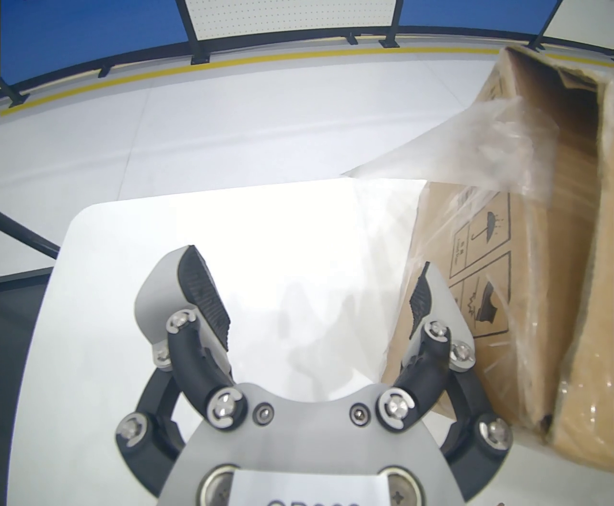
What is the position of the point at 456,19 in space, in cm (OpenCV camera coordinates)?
(117.5, -190.6, 166.8)

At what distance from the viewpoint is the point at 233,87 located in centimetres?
144.0

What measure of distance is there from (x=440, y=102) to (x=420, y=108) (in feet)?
0.587

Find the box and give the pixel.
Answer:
[537,297]

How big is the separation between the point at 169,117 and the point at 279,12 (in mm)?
1083

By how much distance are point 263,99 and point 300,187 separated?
4.669ft

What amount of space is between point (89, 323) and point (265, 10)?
212.5 centimetres

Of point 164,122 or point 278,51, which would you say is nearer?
point 164,122

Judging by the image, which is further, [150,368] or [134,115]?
[134,115]

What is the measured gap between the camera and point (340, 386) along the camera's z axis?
0.201 metres

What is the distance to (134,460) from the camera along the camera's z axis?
0.061 metres

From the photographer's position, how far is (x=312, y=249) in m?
0.261

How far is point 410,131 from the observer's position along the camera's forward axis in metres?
1.290

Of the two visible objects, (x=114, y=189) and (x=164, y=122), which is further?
(x=164, y=122)

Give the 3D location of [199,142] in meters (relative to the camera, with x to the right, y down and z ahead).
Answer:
(-0.608, -0.598, 1.208)

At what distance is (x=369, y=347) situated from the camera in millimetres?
216

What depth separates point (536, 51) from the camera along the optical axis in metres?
1.889

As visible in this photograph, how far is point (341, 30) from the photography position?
5.433 feet
